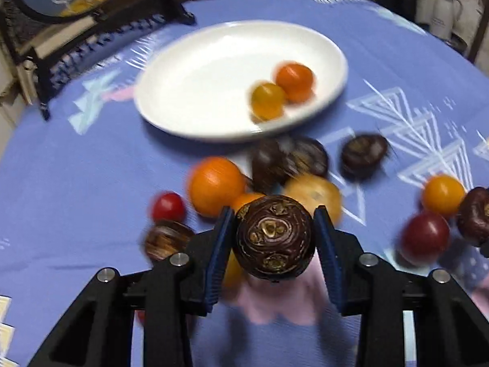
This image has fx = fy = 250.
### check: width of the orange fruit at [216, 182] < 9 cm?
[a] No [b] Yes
[b]

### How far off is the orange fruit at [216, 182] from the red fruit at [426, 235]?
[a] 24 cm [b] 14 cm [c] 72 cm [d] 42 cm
[b]

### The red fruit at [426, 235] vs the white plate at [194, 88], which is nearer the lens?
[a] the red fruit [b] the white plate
[a]

